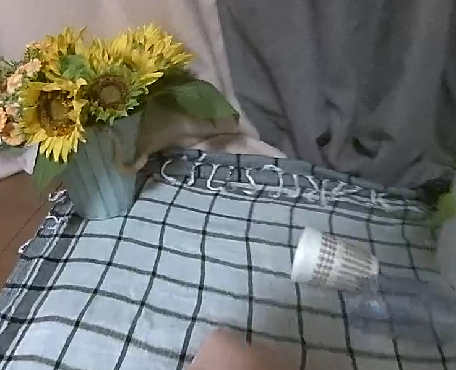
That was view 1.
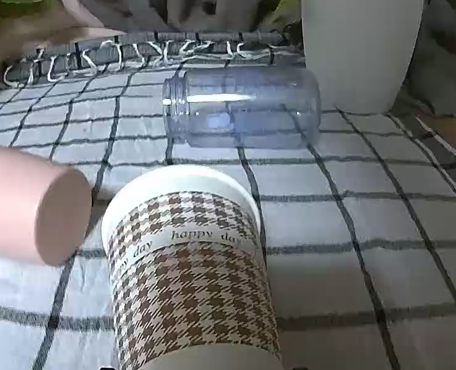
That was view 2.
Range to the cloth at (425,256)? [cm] Around 21.3 cm.
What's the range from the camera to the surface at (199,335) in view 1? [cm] Around 36.2 cm.
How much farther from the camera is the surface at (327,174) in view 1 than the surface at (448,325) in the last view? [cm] 43.9 cm.
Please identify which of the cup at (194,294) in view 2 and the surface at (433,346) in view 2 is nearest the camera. The cup at (194,294) in view 2.
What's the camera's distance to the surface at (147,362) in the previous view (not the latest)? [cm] Around 32.8 cm.
